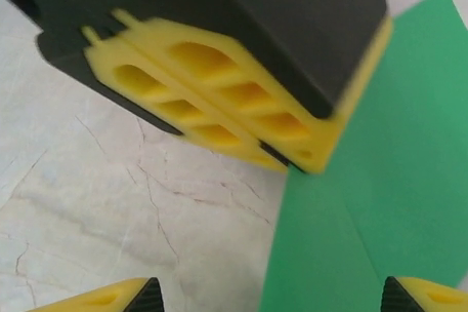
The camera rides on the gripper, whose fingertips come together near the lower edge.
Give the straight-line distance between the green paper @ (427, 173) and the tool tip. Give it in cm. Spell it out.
eleven centimetres

